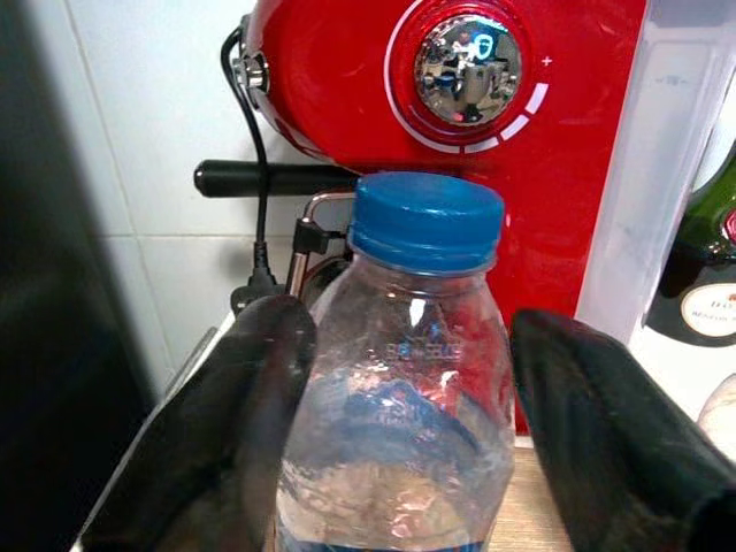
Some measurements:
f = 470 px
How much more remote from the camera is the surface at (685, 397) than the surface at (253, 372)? From the camera, the surface at (685, 397) is more distant than the surface at (253, 372) by 284 millimetres.
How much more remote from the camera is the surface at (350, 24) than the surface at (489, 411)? From the camera, the surface at (350, 24) is more distant than the surface at (489, 411) by 88 millimetres.
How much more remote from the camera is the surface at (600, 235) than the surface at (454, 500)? From the camera, the surface at (600, 235) is more distant than the surface at (454, 500) by 126 millimetres.
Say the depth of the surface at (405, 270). The surface at (405, 270) has a depth from the camera of 97 millimetres.
